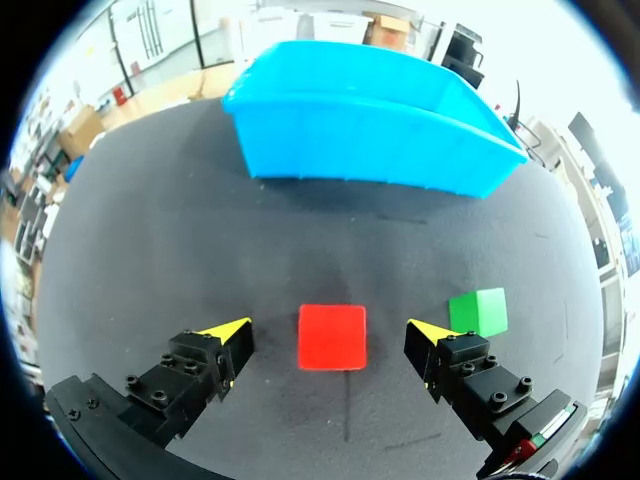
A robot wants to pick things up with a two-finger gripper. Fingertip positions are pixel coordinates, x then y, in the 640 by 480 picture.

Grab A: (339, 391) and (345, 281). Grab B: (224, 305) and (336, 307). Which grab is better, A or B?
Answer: A

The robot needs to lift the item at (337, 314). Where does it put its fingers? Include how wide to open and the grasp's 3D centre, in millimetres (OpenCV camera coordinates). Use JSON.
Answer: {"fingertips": [[278, 335], [374, 335]], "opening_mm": 52, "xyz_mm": [-1, 49, 105]}

